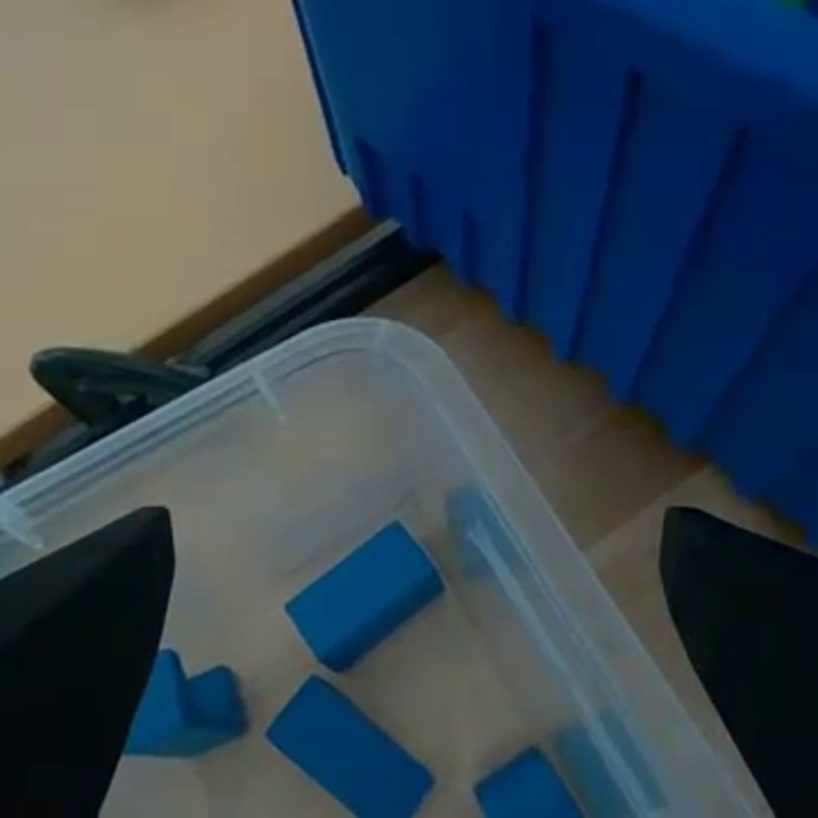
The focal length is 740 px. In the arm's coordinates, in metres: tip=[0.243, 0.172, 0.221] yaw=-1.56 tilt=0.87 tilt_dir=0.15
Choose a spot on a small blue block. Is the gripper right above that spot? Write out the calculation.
Small blue block: pixel (357, 603)
Going straight down, the gripper lands at: (476, 725)
Gap right in the picture ≈ -0.044 m
Gap up in the picture ≈ 0.043 m
Picture right, in the arm's axes = (cos(yaw), sin(yaw)) = (cos(-1.56), sin(-1.56)) = (0.011, -1.000)
Picture up, in the arm's axes = (-sin(yaw), cos(yaw)) = (1.000, 0.011)
Move = gap right × picture right + gap up × picture up = -0.044 × (0.011, -1.000) + 0.043 × (1.000, 0.011) = (0.043, 0.044) m
New position = tip + move = (0.243, 0.172) + (0.043, 0.044) = (0.286, 0.216) m
Distance to move = √(0.043² + 0.044²) = 0.062 m
Lined up (within 0.02 m)? 0.062 ≥ 0.02, so no
